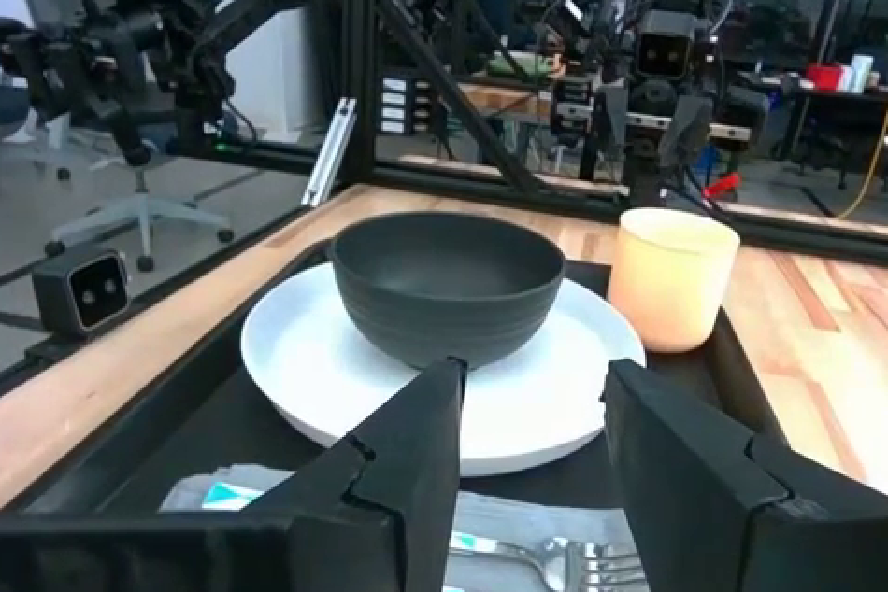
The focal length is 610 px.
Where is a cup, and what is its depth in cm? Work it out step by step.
Position in the image: (664, 281)
Edges: (613, 266), (723, 296)
Apparent size = sqrt((723 - 613)^2 + (296 - 266)^2) = 114 px
Real size ≈ 8.3 cm
Depth = focal length * real size / apparent size = 610 * 8.3 / 114 = 44.4 cm
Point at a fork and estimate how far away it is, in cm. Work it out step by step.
Position in the image: (593, 574)
Edges: (546, 587), (551, 538)
Apparent size = sqrt((551 - 546)^2 + (587 - 538)^2) = 49 px
Real size ≈ 2.3 cm
Depth = focal length * real size / apparent size = 610 * 2.3 / 49 = 28.6 cm
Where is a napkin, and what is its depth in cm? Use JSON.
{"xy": [511, 521], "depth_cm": 29.4}
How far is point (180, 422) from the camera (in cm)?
34.8
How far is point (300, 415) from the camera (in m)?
0.331
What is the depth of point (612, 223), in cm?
74.4
